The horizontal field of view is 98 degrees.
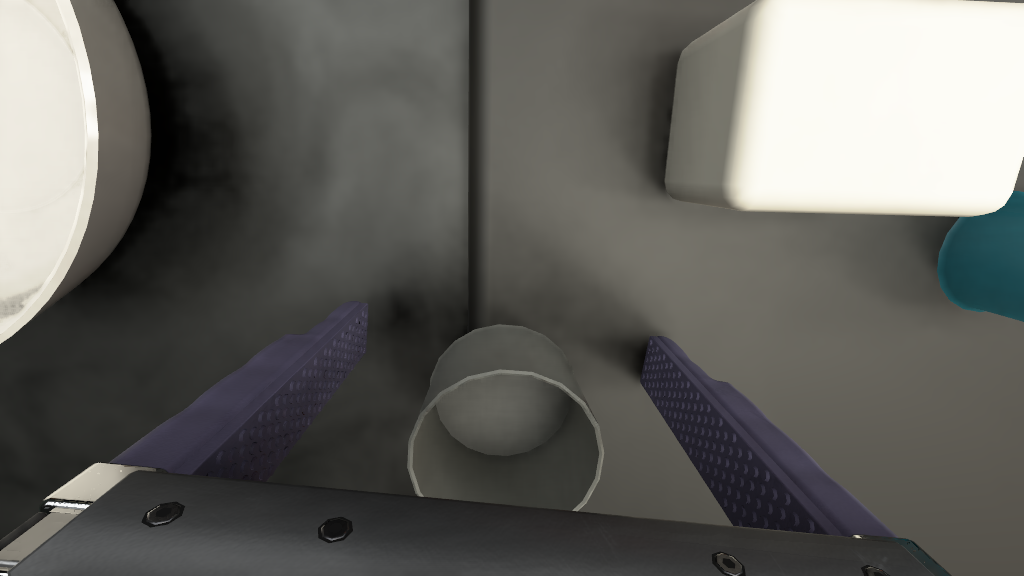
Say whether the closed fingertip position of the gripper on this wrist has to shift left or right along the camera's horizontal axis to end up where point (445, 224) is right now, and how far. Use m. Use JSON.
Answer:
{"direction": "left", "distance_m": 0.030}

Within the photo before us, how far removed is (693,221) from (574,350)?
77 mm

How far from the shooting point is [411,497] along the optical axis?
73 mm

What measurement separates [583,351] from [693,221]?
2.96 inches

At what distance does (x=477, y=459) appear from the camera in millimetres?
211

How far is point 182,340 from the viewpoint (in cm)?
22.4

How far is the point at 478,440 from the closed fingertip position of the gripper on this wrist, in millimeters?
50

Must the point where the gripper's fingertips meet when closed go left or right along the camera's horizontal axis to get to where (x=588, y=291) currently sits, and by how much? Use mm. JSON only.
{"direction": "right", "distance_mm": 36}

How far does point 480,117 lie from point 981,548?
35.1 centimetres

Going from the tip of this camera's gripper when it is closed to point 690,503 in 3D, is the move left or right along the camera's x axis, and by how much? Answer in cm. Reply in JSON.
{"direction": "right", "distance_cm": 9.4}

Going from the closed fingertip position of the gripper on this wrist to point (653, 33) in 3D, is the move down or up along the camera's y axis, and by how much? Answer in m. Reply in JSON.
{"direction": "up", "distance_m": 0.125}

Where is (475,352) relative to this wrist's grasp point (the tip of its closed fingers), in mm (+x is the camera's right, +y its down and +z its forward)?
(-13, 0, -31)

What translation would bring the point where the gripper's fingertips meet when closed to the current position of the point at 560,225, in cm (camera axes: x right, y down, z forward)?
(2.3, -5.3, -1.4)

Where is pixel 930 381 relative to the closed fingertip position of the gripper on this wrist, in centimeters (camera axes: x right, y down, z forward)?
(20.7, 2.0, 1.2)

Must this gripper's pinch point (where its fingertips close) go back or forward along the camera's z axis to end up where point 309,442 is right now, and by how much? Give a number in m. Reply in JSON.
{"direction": "forward", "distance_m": 0.035}

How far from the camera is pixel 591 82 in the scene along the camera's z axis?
0.178 m

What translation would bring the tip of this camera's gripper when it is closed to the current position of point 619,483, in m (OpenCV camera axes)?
(0.056, 0.073, 0.020)

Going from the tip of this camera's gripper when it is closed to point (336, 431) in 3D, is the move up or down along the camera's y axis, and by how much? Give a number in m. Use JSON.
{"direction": "down", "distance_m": 0.051}

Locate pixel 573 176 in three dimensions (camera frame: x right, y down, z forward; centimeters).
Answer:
(2.6, -4.7, 18.7)

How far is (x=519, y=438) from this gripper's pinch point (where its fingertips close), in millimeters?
48
